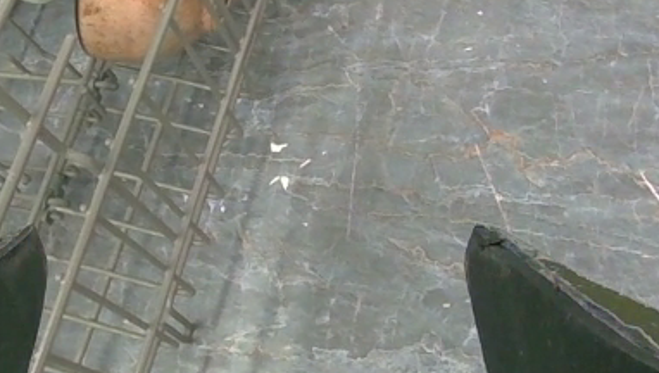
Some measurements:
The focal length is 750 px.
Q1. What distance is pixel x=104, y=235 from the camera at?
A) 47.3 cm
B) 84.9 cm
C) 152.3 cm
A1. A) 47.3 cm

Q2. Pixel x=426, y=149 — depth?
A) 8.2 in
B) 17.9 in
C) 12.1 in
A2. B) 17.9 in

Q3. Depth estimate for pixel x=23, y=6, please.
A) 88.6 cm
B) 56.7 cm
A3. B) 56.7 cm

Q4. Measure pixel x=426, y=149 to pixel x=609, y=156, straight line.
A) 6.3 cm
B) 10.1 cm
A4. B) 10.1 cm

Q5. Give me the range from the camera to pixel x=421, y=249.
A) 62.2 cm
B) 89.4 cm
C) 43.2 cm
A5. C) 43.2 cm

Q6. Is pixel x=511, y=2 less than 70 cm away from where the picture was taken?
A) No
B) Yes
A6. B) Yes

